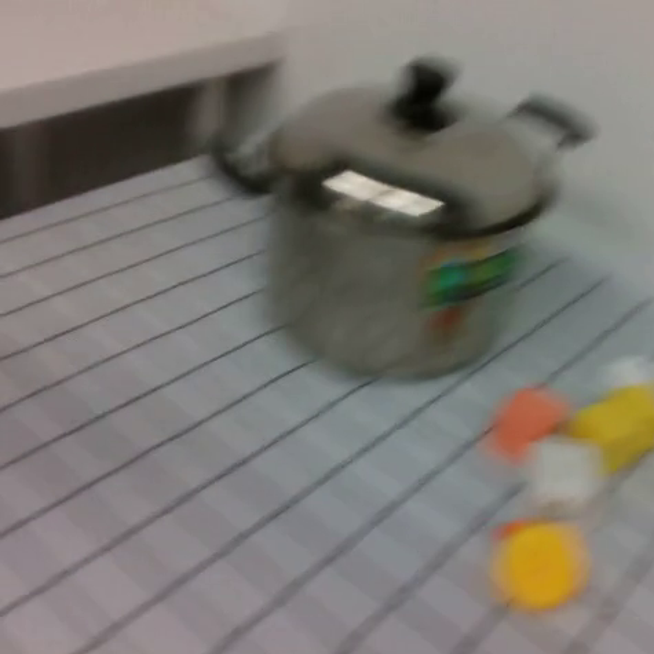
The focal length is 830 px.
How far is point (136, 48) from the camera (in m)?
0.838
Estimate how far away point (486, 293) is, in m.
0.594
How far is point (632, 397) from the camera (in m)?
0.600
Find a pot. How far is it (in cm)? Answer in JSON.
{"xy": [372, 310], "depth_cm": 56.9}
